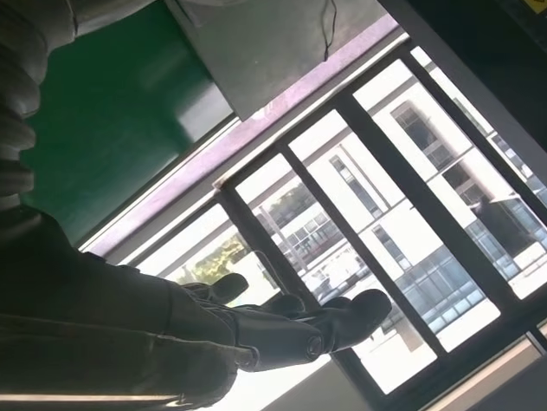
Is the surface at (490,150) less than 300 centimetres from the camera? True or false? true
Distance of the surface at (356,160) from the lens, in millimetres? It's roughly 1882 millimetres from the lens.
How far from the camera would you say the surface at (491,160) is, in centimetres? Looks like 175.8 centimetres.
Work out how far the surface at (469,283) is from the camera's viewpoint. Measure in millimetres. About 1691 millimetres.
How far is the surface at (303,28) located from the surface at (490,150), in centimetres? Roughly 160.5 centimetres in a straight line.
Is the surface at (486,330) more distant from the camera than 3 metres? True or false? false
